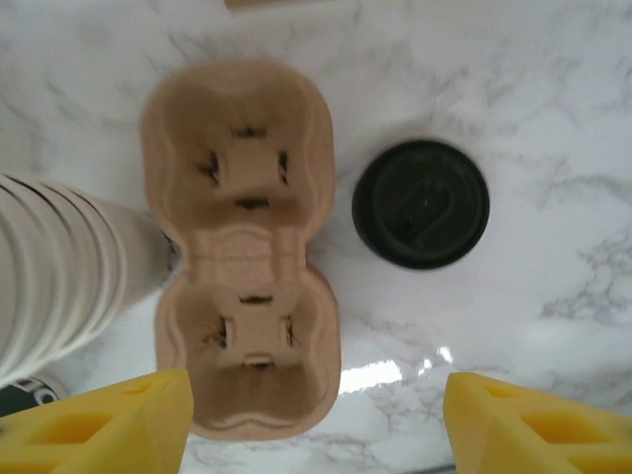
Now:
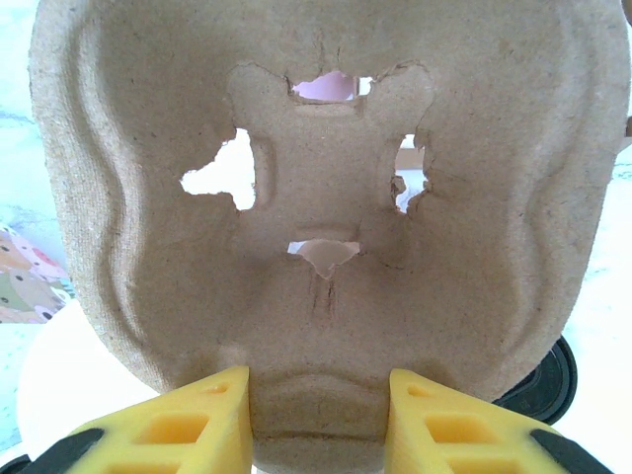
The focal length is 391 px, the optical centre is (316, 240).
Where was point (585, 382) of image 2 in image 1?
[496, 208]
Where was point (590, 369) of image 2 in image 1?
[500, 195]
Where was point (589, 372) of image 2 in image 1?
[499, 198]
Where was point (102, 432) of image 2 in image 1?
on the gripper
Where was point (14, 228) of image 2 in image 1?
out of view
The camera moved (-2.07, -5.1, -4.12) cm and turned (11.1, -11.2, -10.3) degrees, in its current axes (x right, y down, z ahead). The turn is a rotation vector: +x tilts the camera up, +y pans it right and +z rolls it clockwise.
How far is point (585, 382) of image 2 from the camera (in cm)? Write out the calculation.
Match in image 1: (496, 208)
Lens distortion: small
With the camera's turn undone = (496, 208) rotated by (-11.1, 11.2, 10.3) degrees = (598, 329)
Disparity in y = 329 - 382 = -53 px
Pixels from centre = 329 - 240 = 89 px
Depth = (focal length × move down - pixels from centre × move ahead) / disparity = (391 × (-5.1) - 89 × (-4.12)) / (-53) = (-1994.1 - (-366.68)) / (-53) = -1627.42 / (-53) = 30.7 cm
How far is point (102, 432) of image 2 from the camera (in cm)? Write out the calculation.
Match in image 1: it moves with the camera, so can't triangulate
Depth by eye ≈ 6.3 cm
